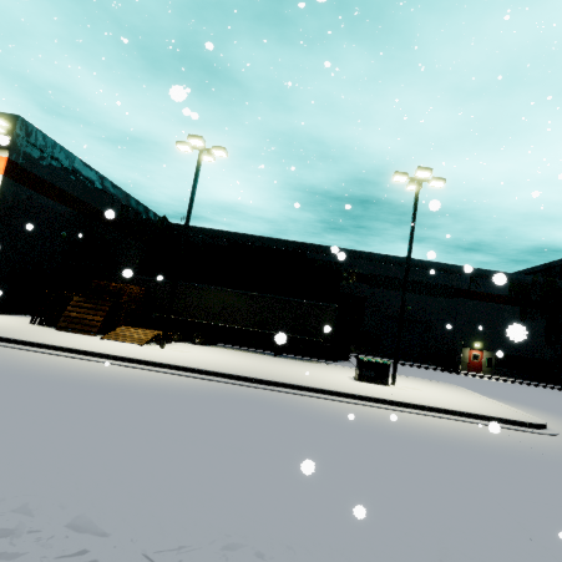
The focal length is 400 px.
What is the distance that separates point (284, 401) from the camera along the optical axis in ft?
38.5

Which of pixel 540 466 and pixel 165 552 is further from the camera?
pixel 540 466

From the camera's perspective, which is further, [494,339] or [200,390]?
[494,339]

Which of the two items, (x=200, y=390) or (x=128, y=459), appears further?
(x=200, y=390)

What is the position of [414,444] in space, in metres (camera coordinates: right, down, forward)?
(3.07, 3.73, 8.91)

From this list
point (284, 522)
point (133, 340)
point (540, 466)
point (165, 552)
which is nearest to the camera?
point (165, 552)

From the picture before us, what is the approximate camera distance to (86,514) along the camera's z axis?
4.28 meters

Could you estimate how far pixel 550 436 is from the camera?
12193 millimetres

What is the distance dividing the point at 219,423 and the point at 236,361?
9.34 metres

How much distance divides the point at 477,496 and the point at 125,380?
9.18m

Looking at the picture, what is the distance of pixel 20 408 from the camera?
7.63 m

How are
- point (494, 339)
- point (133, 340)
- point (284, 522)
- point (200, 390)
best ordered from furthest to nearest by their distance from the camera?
point (494, 339), point (133, 340), point (200, 390), point (284, 522)

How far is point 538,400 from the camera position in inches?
928

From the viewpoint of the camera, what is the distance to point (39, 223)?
2606 cm

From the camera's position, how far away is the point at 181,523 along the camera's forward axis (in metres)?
4.29

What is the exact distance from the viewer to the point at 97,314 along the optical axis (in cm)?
2017

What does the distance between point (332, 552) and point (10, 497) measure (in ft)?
11.1

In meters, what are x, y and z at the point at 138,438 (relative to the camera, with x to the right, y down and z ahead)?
(-2.31, 2.61, 6.83)

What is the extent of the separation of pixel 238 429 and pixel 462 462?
4631mm

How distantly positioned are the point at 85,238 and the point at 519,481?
31.1 metres

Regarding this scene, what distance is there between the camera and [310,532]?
4.43 metres

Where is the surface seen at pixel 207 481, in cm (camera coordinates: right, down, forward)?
(-96, 269, 546)

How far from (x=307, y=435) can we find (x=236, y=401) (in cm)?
294
